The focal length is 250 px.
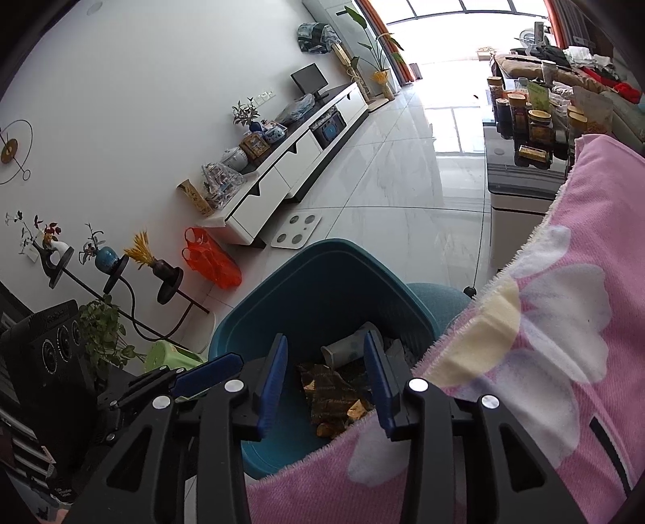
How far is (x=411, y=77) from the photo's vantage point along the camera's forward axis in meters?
2.161

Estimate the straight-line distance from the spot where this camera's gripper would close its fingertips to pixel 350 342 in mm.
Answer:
174

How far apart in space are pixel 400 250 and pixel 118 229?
4.850 ft

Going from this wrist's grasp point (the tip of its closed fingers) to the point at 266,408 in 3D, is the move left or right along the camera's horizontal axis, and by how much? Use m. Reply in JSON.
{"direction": "left", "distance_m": 0.020}

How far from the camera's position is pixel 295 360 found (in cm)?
32.2

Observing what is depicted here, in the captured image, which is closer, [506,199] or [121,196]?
[506,199]

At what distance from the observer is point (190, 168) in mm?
1269

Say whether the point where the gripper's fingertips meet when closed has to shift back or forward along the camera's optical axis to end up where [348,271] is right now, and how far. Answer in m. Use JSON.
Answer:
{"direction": "forward", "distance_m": 0.128}

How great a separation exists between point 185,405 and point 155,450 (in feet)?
0.086

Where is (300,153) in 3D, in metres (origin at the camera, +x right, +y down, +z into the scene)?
(-0.162, -0.846, 1.518)

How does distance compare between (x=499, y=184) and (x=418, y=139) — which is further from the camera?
(x=418, y=139)

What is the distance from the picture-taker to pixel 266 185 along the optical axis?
4.513 feet

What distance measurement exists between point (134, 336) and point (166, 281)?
17.29 inches

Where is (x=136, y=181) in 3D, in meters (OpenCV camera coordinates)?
(-1.079, -0.559, 1.030)

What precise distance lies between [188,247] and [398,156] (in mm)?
1403

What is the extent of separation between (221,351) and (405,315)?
0.588ft

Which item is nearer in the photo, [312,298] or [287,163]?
[312,298]

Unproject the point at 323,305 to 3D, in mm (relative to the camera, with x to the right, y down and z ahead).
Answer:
(-2, 31, 294)

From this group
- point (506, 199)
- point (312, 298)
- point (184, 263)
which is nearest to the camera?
point (312, 298)

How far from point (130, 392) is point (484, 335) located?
0.222 m

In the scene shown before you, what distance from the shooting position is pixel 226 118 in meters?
1.357

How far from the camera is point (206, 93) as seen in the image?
1.183m

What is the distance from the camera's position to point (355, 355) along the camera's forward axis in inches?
11.69

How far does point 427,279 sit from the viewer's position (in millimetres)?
866

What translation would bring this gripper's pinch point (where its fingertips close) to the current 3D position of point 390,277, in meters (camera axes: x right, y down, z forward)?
(0.051, -0.038, 0.064)

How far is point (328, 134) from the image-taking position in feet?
5.452

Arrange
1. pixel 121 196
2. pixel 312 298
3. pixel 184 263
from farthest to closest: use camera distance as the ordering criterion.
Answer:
pixel 184 263 → pixel 121 196 → pixel 312 298
